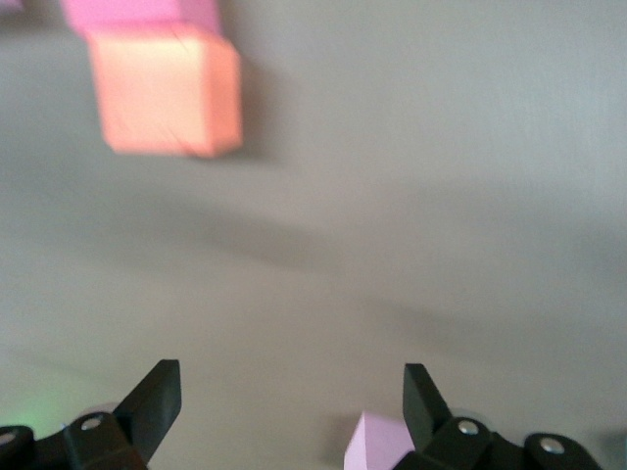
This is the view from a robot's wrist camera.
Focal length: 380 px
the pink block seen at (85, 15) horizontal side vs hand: left
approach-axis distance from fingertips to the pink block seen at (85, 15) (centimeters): 4.5
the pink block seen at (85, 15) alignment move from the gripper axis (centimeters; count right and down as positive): (-10.8, -17.4)
